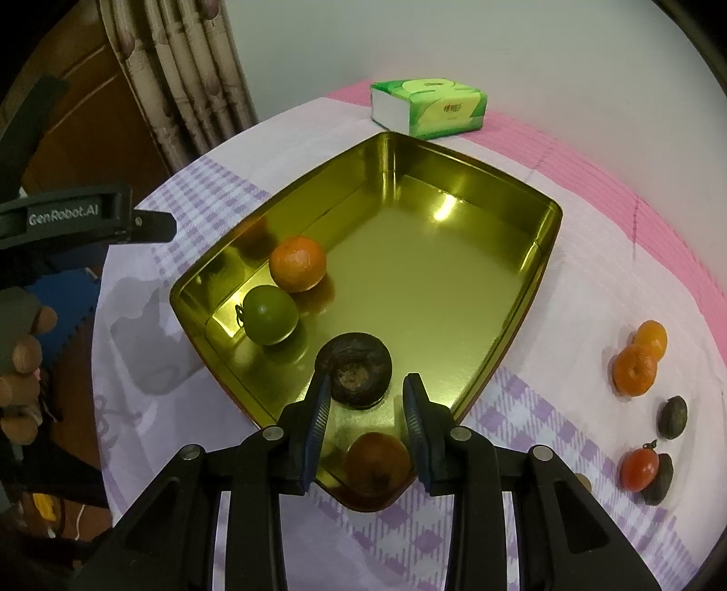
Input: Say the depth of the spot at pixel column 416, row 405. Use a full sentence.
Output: The spot at pixel column 416, row 405 appears at a camera distance of 3.7 inches.
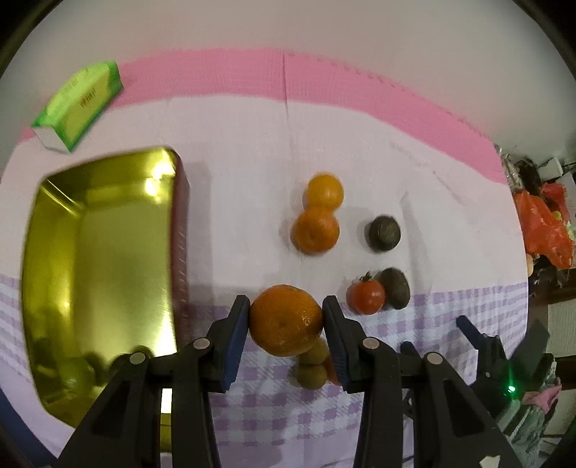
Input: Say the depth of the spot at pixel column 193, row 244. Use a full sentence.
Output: The spot at pixel column 193, row 244 appears at a camera distance of 7.0 inches.
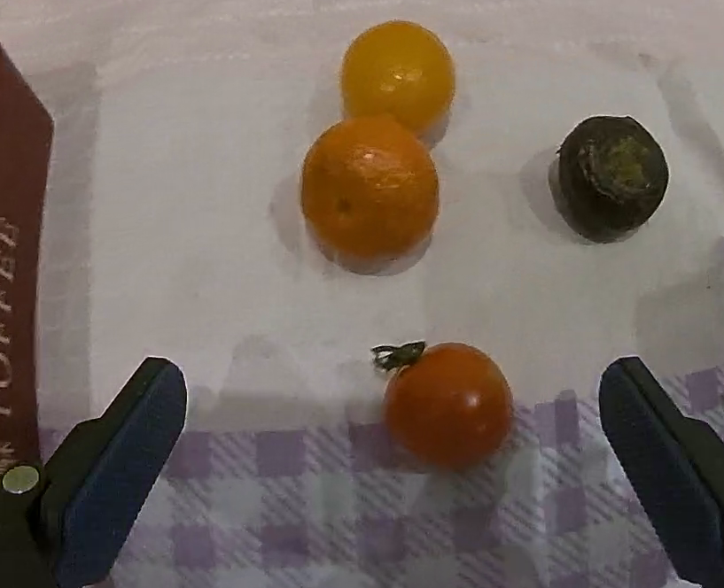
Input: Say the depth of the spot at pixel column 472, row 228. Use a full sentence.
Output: The spot at pixel column 472, row 228 appears at a camera distance of 6.3 inches.
